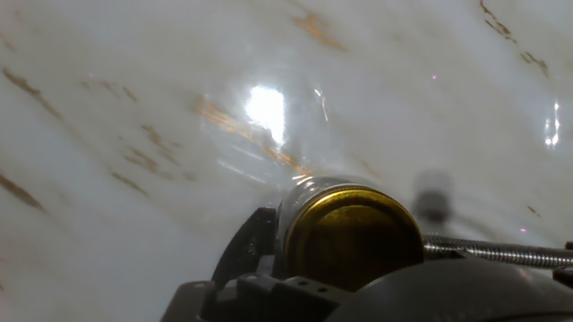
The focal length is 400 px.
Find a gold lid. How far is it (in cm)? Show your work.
Pixel: (354, 236)
Edge pixels: (287, 263), (406, 212)
Size in pixels = √((406 − 287)² + (263 − 212)²) = 129 px
Physical size ≈ 6.5 cm
Distance = focal length × physical size ÷ size in pixels = 400 × 6.5 ÷ 129 = 20.2 cm
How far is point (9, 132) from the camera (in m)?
0.285
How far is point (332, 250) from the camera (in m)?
0.201
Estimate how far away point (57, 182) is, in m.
0.285
